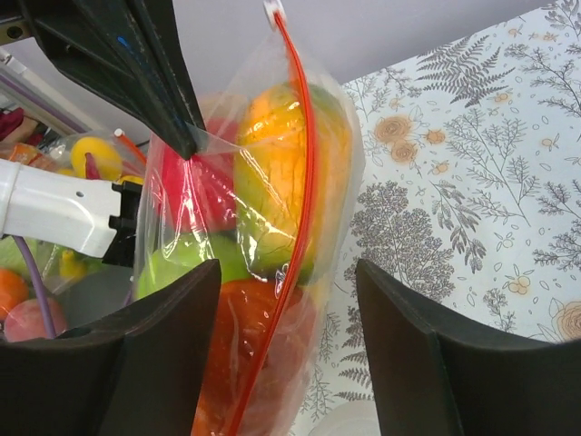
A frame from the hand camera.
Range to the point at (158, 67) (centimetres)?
14.0 cm
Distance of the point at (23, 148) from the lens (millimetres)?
572 mm
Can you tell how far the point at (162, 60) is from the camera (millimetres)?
140 mm
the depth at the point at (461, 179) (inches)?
14.6 in
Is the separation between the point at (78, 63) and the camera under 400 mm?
yes
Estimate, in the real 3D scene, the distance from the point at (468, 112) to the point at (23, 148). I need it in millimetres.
659 mm
